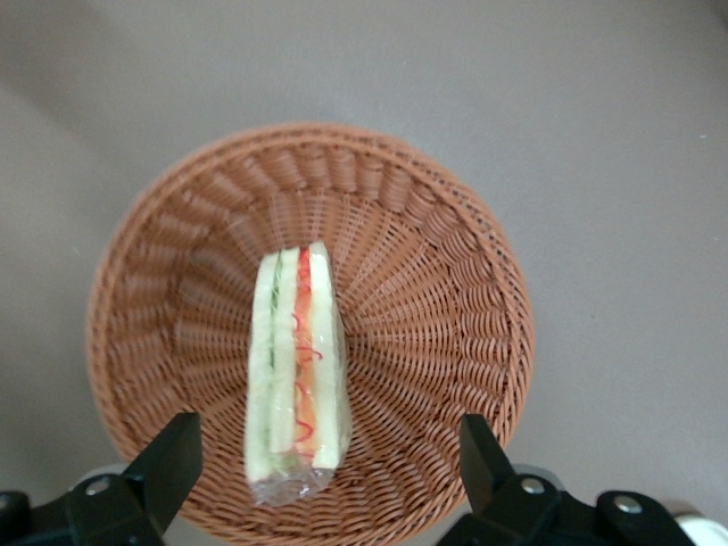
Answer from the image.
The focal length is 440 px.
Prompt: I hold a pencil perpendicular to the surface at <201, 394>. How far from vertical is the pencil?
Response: 5°

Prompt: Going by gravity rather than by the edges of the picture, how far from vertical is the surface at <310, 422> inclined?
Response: 57°

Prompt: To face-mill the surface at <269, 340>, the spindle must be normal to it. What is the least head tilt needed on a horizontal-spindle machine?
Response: 52°

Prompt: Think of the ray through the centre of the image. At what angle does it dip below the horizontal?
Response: 85°

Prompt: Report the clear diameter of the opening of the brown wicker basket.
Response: 27.2 cm

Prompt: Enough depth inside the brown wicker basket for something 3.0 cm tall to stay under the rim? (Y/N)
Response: Y

